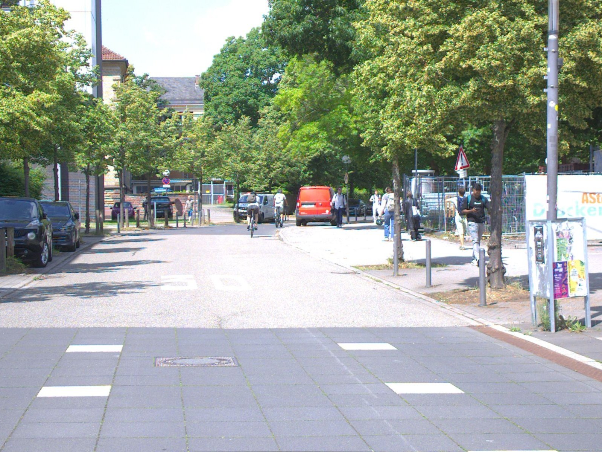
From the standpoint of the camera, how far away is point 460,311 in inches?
701

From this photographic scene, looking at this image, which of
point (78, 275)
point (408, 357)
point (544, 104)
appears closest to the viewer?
point (408, 357)

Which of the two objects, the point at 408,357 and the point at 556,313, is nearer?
the point at 408,357

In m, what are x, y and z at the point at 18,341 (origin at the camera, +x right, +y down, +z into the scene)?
(-3.04, 1.24, 13.85)

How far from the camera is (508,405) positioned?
9785mm

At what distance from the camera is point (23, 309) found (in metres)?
17.7

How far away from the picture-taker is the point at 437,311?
1790 cm

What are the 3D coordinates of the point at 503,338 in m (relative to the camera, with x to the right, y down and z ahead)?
(2.30, 1.26, 14.68)

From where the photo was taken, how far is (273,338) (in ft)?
47.5

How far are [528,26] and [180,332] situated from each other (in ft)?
21.6

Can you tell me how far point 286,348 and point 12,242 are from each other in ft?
51.6

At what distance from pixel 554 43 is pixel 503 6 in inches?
35.0

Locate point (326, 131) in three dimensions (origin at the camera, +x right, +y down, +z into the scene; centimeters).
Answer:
(131, -492, 6784)

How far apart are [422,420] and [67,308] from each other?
30.9 feet

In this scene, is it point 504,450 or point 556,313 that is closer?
point 504,450

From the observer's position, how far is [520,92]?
1816cm

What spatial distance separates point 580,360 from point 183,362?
12.6 feet

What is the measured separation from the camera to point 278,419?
9038 mm

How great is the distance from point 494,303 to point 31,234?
535 inches

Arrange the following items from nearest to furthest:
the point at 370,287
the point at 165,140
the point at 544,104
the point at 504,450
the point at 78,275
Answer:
the point at 504,450 < the point at 544,104 < the point at 370,287 < the point at 78,275 < the point at 165,140

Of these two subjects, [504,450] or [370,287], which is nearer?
[504,450]

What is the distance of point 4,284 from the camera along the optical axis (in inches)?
908

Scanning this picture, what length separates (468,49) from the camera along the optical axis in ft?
59.4
